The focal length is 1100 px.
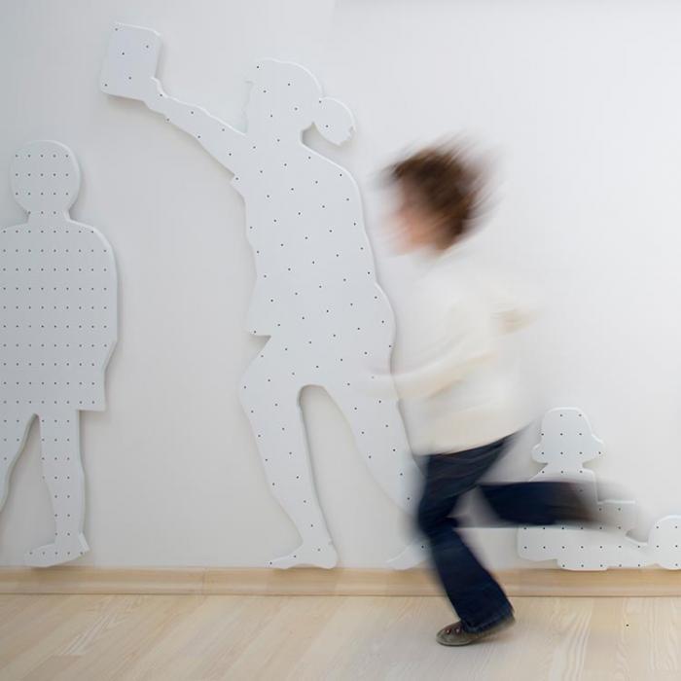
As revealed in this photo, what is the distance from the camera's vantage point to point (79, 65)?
231cm

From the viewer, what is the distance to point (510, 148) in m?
2.18

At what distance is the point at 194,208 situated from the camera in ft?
7.52

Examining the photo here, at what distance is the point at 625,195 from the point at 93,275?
1.10m

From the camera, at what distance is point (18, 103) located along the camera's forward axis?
234cm

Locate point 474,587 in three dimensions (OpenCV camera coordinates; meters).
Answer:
(0.24, 0.45, 1.99)

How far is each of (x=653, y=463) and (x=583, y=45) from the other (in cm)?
84

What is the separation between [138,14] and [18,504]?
42.6 inches

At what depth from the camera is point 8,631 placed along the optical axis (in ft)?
7.11

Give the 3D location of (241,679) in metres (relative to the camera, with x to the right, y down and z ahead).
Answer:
(-0.17, 0.58, 1.88)

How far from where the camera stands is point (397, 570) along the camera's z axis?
2.27m

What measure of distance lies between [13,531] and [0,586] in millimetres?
122

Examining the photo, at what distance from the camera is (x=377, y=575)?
7.48ft

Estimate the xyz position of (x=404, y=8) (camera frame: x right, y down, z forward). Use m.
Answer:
(0.13, -0.66, 2.19)

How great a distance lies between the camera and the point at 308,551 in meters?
2.27

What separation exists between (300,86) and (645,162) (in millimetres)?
702

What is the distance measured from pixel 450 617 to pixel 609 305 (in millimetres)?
691

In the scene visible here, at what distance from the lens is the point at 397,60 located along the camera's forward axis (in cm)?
220
